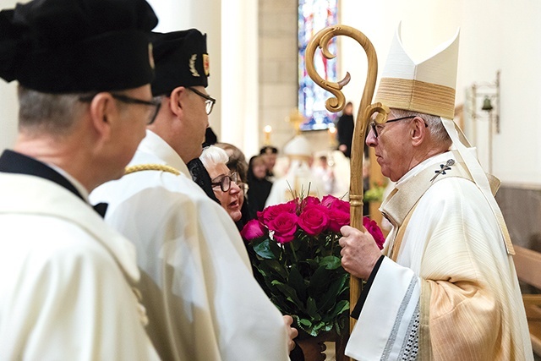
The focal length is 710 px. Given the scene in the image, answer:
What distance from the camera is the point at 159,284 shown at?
1.88 meters

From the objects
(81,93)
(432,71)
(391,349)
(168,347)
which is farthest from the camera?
(432,71)

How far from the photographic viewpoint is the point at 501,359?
296 cm

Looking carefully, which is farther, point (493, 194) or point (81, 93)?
point (493, 194)

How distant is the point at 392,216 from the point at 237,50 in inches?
502

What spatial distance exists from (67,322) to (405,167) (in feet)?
7.87

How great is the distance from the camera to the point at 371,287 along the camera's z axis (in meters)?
2.96

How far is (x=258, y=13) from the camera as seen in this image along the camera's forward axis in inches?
934

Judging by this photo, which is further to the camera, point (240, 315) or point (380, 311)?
point (380, 311)

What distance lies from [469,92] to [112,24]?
1079 centimetres

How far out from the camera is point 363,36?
3.09 m

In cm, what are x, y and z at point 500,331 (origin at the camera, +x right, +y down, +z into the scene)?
(96, 63, 298)

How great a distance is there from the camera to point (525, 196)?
8164 millimetres

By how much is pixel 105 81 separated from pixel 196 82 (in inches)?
24.3

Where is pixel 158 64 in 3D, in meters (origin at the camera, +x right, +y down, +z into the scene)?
(-0.33, -0.34, 2.11)

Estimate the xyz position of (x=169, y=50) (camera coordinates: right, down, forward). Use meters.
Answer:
(-0.30, -0.39, 2.13)

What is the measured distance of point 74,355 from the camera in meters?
1.29

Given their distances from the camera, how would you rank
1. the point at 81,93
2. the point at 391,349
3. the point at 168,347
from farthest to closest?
the point at 391,349 → the point at 168,347 → the point at 81,93

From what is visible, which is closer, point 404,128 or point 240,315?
point 240,315

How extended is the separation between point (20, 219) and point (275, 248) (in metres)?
1.72

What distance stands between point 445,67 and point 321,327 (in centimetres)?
147

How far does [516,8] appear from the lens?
30.6ft

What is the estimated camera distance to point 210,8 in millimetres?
5055
